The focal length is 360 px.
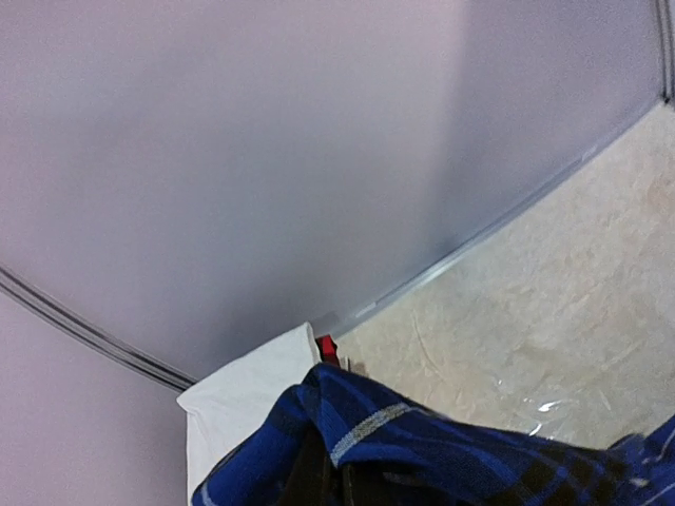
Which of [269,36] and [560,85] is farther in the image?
[560,85]

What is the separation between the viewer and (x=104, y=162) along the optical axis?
1.232 feet

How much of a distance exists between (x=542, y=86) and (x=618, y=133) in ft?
0.772

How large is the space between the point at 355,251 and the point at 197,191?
25.5 centimetres

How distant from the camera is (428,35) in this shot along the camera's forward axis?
0.375 m

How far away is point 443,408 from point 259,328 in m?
0.340

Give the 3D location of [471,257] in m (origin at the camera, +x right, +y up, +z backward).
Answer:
(0.230, -0.017, -0.573)

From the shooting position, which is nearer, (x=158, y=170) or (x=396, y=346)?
(x=158, y=170)

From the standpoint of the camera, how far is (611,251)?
0.424m

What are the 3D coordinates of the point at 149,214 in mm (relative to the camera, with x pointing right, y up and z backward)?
(-249, 44, -436)

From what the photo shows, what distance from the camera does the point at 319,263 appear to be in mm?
557

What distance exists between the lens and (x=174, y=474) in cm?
50.8

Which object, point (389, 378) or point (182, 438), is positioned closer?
point (389, 378)

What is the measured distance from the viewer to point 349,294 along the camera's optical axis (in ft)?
2.024

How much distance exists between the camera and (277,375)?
1.467ft

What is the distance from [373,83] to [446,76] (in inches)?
3.96

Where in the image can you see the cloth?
[422,442]

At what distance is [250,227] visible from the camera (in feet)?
1.600
